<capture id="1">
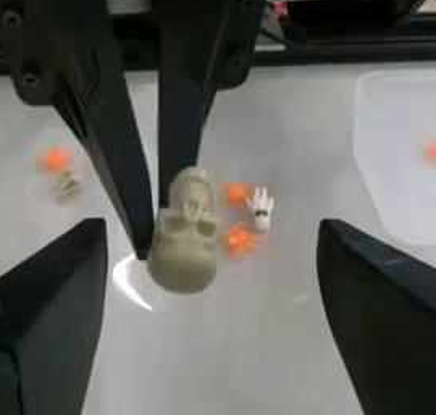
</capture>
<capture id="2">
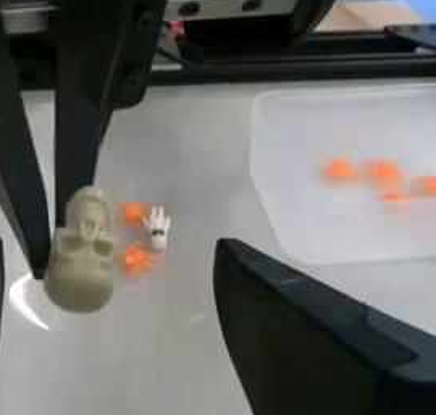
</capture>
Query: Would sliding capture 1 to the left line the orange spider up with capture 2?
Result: yes
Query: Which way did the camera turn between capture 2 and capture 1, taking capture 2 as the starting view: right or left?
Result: left
